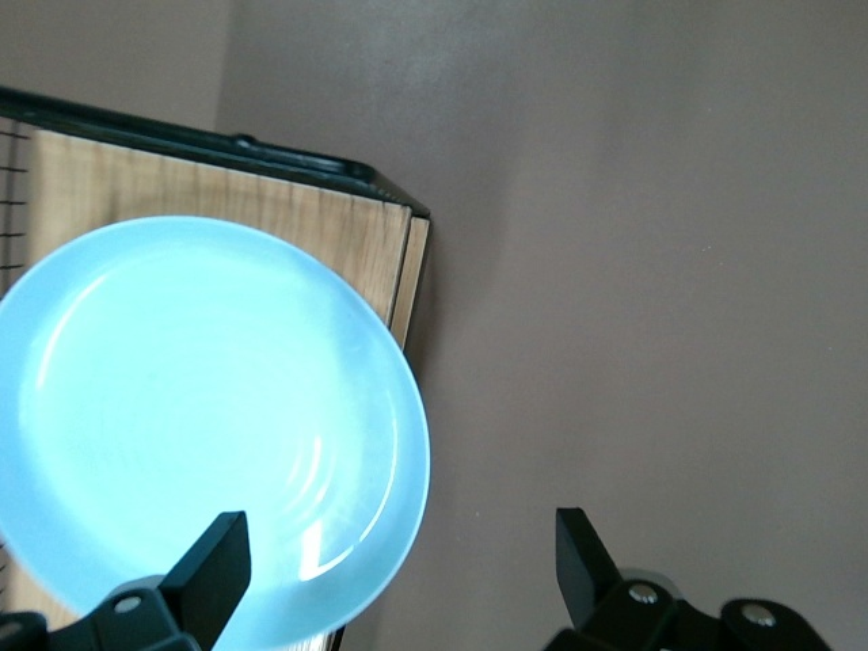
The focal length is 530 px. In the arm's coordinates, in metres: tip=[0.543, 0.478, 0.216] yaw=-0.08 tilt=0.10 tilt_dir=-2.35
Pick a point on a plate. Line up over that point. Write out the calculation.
Plate: at (194, 373)
Spot straight below the gripper: (415, 461)
Offset right in the picture ≈ -0.090 m
Offset up in the picture ≈ 0.033 m
Picture right, in the arm's axes = (cos(yaw), sin(yaw)) = (cos(-0.08), sin(-0.08)) = (0.997, -0.080)
Picture up, in the arm's axes = (-sin(yaw), cos(yaw)) = (0.080, 0.997)
Move = offset right × picture right + offset up × picture up = -0.090 × (0.997, -0.080) + 0.033 × (0.080, 0.997) = (-0.087, 0.040) m
Target = tip + move = (0.543, 0.478) + (-0.087, 0.040) = (0.456, 0.518) m
Length of the move = √((-0.087)² + 0.040²) = 0.096 m
Already lined up (within 0.02 m)? 0.096 ≥ 0.02, so no
